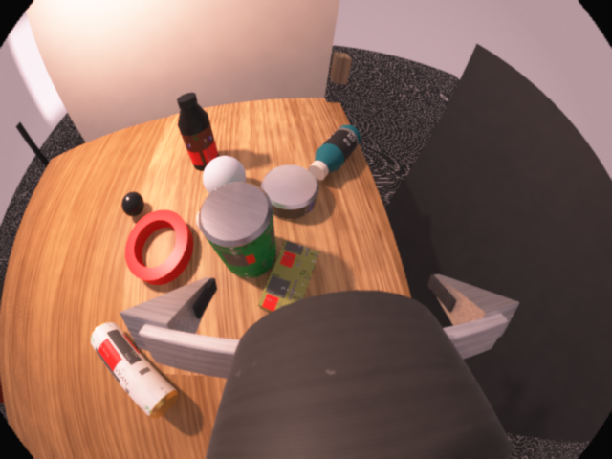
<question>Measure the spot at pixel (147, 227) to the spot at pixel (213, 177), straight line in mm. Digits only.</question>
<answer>135</answer>
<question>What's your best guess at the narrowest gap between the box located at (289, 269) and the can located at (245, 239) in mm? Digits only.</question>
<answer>6</answer>
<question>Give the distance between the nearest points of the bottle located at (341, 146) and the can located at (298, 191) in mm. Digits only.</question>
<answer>7</answer>
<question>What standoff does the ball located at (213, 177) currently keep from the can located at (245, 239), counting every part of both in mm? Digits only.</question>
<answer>47</answer>
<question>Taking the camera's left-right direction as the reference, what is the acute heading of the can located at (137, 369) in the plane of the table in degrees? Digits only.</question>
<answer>32</answer>
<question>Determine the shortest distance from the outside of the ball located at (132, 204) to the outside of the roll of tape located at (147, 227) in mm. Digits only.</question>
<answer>25</answer>
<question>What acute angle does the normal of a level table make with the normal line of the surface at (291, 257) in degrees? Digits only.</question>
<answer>0</answer>
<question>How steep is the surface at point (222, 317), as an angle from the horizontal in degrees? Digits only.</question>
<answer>0</answer>
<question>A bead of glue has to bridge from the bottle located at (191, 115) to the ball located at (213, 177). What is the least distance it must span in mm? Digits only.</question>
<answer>36</answer>
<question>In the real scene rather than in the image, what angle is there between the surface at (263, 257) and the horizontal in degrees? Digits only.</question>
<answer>90</answer>
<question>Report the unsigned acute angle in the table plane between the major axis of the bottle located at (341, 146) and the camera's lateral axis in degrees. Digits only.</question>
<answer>58</answer>
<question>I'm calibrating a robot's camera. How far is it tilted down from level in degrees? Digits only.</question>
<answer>61</answer>
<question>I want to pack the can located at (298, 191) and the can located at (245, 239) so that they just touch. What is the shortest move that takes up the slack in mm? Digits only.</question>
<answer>30</answer>
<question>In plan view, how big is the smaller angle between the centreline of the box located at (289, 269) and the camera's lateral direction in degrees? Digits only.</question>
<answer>71</answer>
